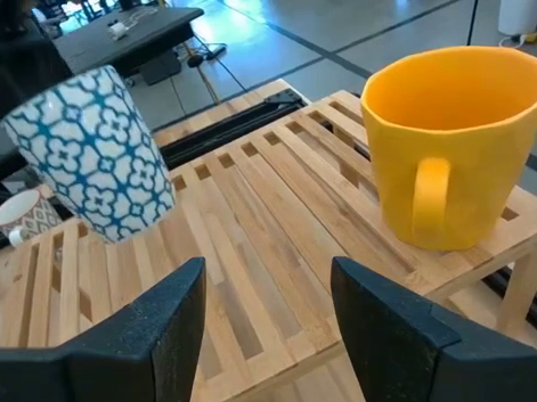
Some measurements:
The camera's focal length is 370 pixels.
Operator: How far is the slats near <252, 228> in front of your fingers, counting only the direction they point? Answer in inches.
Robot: ~7.1 in
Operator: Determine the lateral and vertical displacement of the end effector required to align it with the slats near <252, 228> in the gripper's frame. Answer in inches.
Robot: right by 0.1 in, then down by 2.6 in
